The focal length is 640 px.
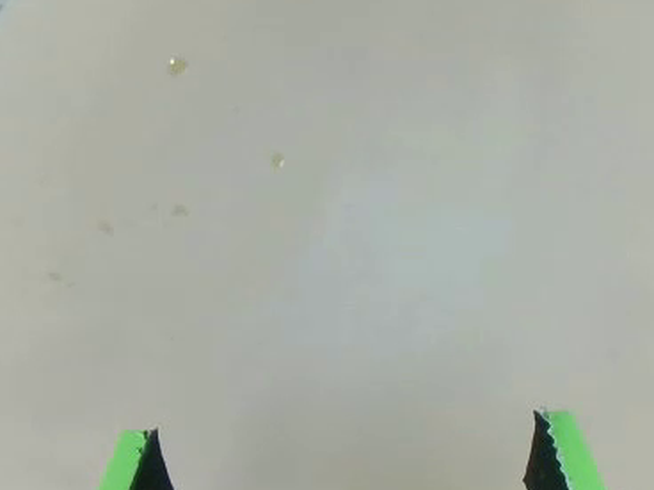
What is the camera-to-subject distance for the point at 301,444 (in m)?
0.38

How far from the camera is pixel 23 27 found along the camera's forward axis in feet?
1.42

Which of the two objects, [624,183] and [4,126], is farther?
[4,126]

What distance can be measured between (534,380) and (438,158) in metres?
0.15

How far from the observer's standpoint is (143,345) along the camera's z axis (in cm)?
39.4

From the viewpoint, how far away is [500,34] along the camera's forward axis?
40.4 cm

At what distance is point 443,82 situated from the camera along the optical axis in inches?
15.83

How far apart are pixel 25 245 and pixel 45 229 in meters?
0.02

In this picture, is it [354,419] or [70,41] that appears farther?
[70,41]

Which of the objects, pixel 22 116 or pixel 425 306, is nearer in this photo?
pixel 425 306

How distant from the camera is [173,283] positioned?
398mm

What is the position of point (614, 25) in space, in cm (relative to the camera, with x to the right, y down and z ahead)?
(19.8, -15.4, 39.9)

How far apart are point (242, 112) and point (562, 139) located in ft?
0.68

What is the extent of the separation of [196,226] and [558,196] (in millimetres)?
229

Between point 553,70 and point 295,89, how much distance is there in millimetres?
170

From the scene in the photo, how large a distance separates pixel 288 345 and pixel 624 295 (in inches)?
8.39

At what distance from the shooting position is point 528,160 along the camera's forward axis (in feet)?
1.28

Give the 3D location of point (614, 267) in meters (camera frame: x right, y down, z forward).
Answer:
(0.181, 0.013, 0.379)

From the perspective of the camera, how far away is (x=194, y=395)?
0.39m

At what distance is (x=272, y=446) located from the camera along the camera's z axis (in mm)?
380

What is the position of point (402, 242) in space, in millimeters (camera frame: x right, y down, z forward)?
(46, -2, 391)
